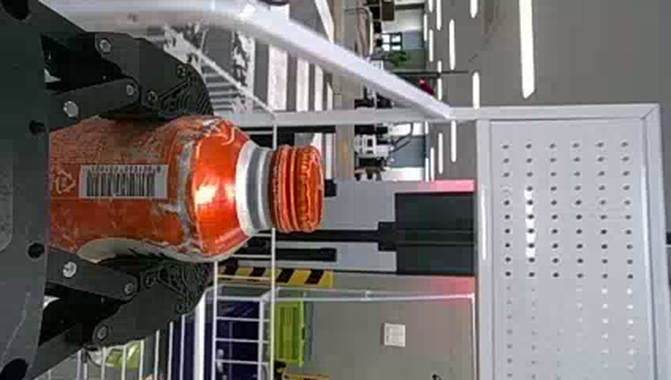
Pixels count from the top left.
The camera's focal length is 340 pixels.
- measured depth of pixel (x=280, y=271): 2.06 m
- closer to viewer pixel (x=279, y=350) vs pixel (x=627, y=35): pixel (x=279, y=350)
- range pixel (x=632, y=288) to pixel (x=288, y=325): 1.63 m
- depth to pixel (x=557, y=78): 3.20 m
